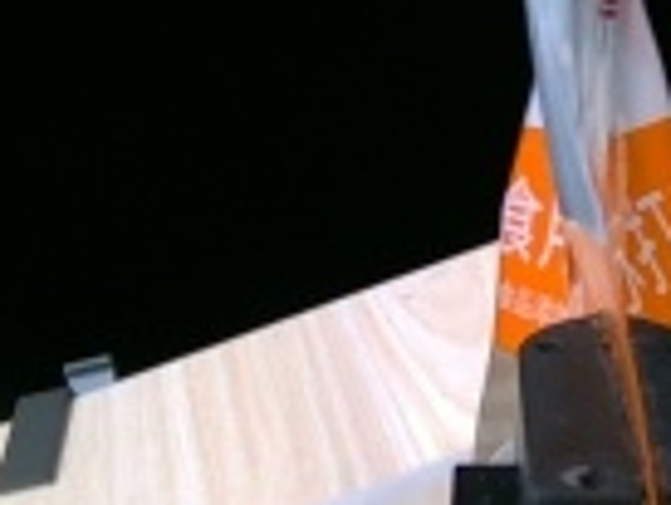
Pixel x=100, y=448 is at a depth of 391 mm.
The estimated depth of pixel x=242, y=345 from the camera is 410 mm.
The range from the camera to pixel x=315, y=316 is 410 mm.
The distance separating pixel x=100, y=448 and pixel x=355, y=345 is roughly 97 mm.
